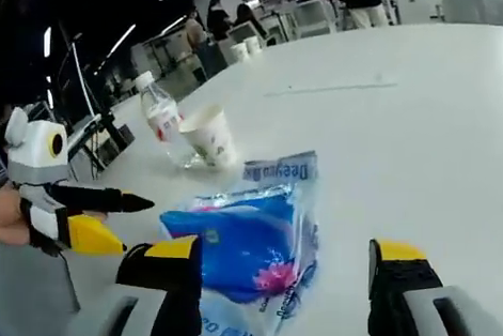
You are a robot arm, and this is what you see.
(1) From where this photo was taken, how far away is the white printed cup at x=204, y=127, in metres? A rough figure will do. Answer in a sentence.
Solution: The white printed cup at x=204, y=127 lies at roughly 0.28 m from the camera.
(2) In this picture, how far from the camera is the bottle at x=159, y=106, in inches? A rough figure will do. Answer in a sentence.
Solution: Measured from the camera, the bottle at x=159, y=106 is 12 in away.
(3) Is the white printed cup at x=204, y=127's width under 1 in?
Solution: no
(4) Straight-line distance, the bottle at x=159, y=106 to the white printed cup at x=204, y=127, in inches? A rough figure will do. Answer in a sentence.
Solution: The direct distance between the bottle at x=159, y=106 and the white printed cup at x=204, y=127 works out to 4 in.
